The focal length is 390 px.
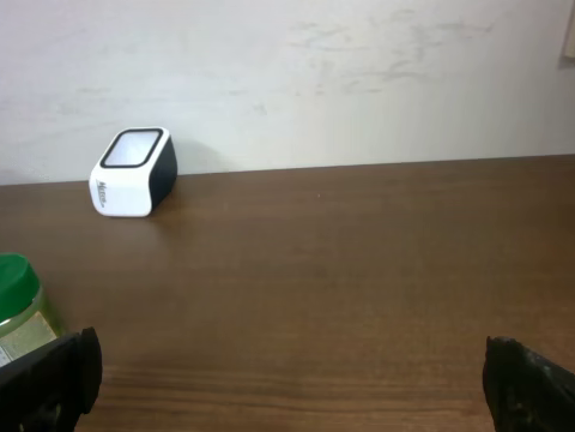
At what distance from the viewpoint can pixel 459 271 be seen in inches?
14.82

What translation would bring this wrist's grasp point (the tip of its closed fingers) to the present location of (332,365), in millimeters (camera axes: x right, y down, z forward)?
(36, 79, 201)

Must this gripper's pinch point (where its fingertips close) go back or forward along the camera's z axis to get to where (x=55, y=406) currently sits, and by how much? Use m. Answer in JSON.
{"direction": "back", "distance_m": 0.018}

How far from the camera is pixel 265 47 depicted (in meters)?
0.534

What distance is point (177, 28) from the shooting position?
0.528 meters

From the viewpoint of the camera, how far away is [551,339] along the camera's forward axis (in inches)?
11.79

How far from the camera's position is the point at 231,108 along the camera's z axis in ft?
1.904

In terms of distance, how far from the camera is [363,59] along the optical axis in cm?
53.3

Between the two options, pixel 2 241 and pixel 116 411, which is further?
pixel 2 241

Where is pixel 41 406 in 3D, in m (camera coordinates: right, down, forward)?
(-0.046, 0.036, 0.072)

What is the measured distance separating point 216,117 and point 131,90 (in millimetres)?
132

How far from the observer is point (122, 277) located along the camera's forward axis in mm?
415

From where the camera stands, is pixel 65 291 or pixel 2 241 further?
pixel 2 241

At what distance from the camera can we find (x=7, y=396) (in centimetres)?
6.5

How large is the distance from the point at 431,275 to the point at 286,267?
0.143 m

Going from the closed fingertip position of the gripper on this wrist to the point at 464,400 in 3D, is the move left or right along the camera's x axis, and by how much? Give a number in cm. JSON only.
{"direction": "right", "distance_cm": 12.1}

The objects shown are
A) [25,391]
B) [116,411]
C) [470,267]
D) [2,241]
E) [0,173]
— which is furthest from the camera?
[0,173]

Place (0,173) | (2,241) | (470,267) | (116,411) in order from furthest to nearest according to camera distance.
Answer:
(0,173) > (2,241) > (470,267) > (116,411)

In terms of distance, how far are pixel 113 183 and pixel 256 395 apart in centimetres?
35.3

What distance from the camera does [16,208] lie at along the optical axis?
1.946ft

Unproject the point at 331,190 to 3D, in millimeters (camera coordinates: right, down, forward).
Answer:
(62, -36, 551)

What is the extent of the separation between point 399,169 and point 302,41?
0.765 feet

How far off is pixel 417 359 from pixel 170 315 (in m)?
0.217

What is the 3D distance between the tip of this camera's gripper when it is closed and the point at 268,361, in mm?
225

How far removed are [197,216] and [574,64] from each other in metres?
0.542

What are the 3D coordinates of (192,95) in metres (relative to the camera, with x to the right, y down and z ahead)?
(-0.142, -0.179, 0.575)
